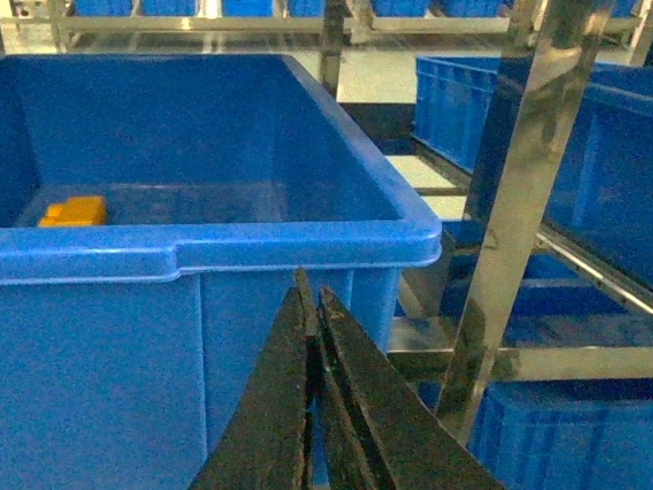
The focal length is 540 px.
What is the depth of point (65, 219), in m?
0.544
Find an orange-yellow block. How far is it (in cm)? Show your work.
Location: (71, 211)
Edges: (45, 213), (105, 210)
Apparent size = sqrt((105 - 45)**2 + (213 - 210)**2) = 60 px
Physical size ~ 6.1 cm
Depth = focal length * physical size / apparent size = 540 * 6.1 / 60 = 54.9 cm
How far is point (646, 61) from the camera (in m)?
1.062
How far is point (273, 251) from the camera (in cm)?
22.2
